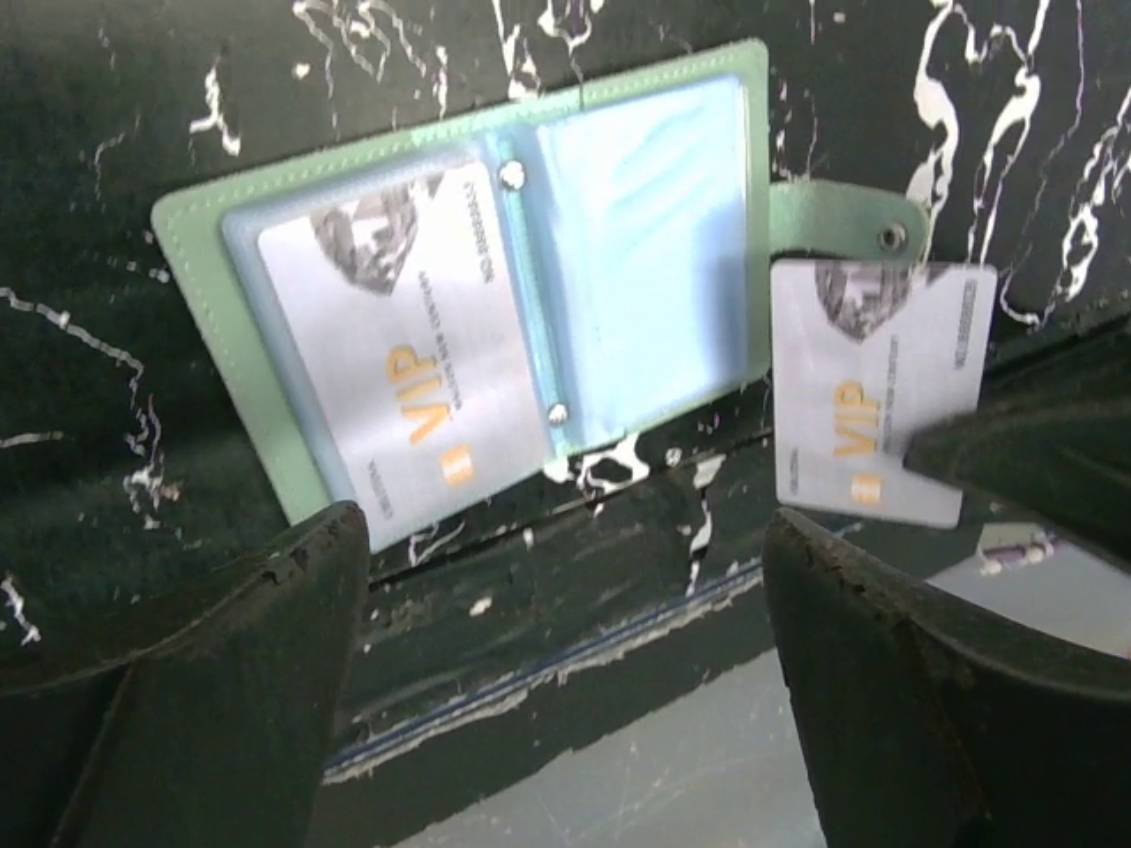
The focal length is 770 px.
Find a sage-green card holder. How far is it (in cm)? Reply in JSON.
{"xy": [476, 283], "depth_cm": 19.1}
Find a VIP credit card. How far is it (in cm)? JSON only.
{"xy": [877, 325], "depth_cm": 19.9}
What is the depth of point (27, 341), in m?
0.158
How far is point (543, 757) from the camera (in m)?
0.305
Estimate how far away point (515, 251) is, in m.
0.194
